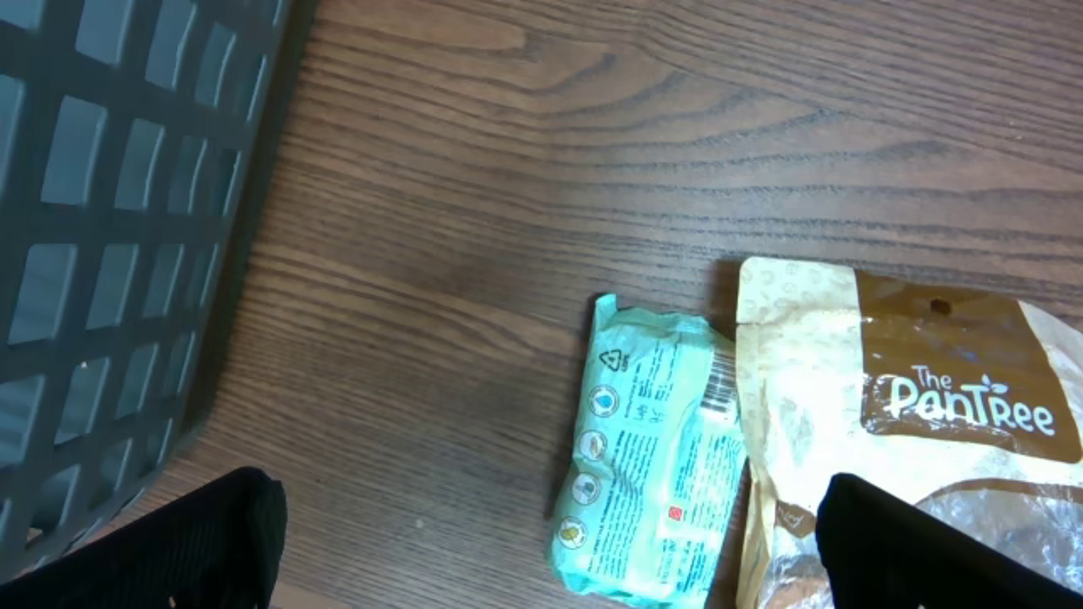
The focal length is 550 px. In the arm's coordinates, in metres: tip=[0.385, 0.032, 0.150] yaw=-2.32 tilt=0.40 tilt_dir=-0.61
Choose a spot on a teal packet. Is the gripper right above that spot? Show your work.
Teal packet: at (648, 493)
Going straight down, the gripper lands at: (561, 360)
Gap right in the picture ≈ 0.037 m
Gap up in the picture ≈ -0.050 m
Picture right, in the arm's axes = (cos(yaw), sin(yaw)) = (cos(-2.32), sin(-2.32)) = (-0.681, -0.732)
Picture up, in the arm's axes = (-sin(yaw), cos(yaw)) = (0.732, -0.681)
Move = gap right × picture right + gap up × picture up = 0.037 × (-0.681, -0.732) + (-0.050) × (0.732, -0.681) = (-0.062, 0.007) m
New position = tip + move = (0.385, 0.032) + (-0.062, 0.007) = (0.323, 0.039) m
Distance to move = √((-0.062)² + 0.007²) = 0.062 m
Lined up (within 0.02 m)? 0.062 ≥ 0.02, so no
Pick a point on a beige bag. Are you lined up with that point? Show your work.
Beige bag: at (911, 381)
Going straight down, the gripper lands at: (561, 360)
Gap right in the picture ≈ 0.128 m
Gap up in the picture ≈ 0.002 m
Picture right, in the arm's axes = (cos(yaw), sin(yaw)) = (cos(-2.32), sin(-2.32)) = (-0.681, -0.732)
Picture up, in the arm's axes = (-sin(yaw), cos(yaw)) = (0.732, -0.681)
Move = gap right × picture right + gap up × picture up = 0.128 × (-0.681, -0.732) + 0.002 × (0.732, -0.681) = (-0.086, -0.095) m
New position = tip + move = (0.385, 0.032) + (-0.086, -0.095) = (0.299, -0.063) m
Distance to move = √((-0.086)² + (-0.095)²) = 0.128 m
Lined up (within 0.02 m)? 0.128 ≥ 0.02, so no
